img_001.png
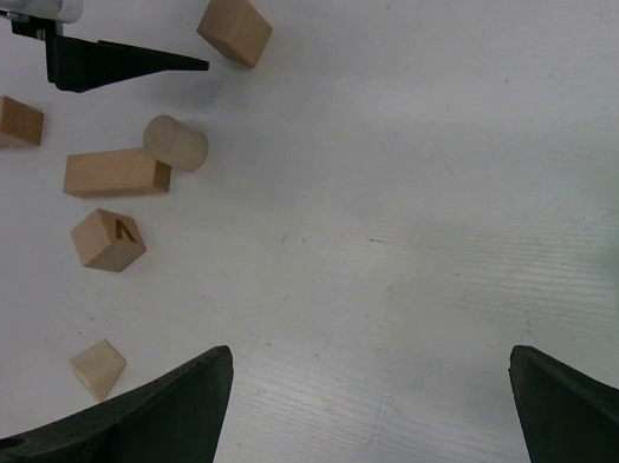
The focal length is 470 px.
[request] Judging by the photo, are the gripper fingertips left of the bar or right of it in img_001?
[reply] right
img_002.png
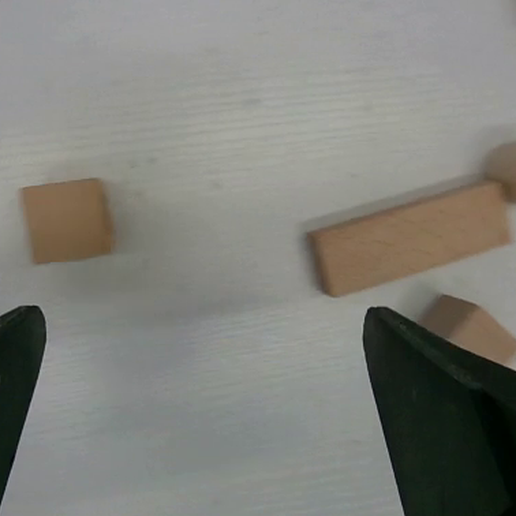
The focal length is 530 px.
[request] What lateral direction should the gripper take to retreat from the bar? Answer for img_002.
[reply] left
